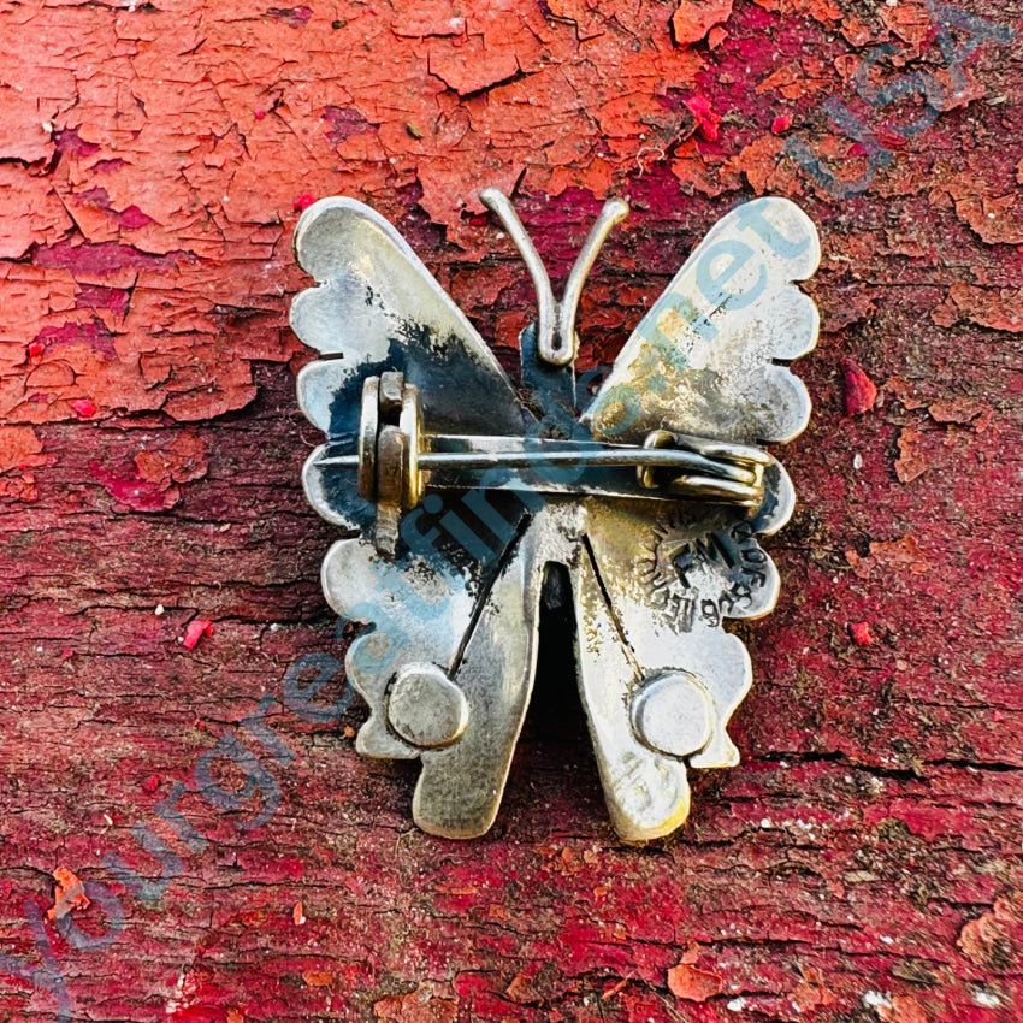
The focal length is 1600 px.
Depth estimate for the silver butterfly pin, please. 8.7 centimeters.
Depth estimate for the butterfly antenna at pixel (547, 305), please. 8.7 centimeters.
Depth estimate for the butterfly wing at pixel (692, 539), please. 8.7 centimeters.
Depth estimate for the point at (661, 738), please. 8.4 centimeters.
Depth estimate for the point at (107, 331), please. 9.2 centimeters.
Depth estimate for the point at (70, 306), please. 9.2 centimeters.
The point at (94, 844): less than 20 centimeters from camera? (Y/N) Y.
